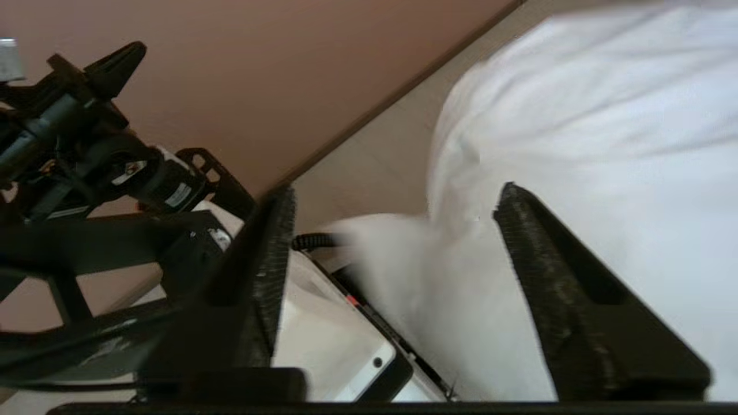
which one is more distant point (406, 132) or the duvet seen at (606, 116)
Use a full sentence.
Of point (406, 132) and the duvet seen at (606, 116), the more distant from the viewpoint is point (406, 132).
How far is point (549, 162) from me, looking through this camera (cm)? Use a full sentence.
The camera sees point (549, 162) at a depth of 47.0 centimetres.
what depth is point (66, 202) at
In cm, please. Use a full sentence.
The estimated depth of point (66, 202) from the camera is 46.8 centimetres.
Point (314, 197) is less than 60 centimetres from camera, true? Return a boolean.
false
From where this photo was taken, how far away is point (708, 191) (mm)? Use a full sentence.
The estimated depth of point (708, 191) from the camera is 365 millimetres.
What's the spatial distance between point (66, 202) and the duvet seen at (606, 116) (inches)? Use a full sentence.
Point (66, 202) and the duvet seen at (606, 116) sit about 26.6 inches from each other.
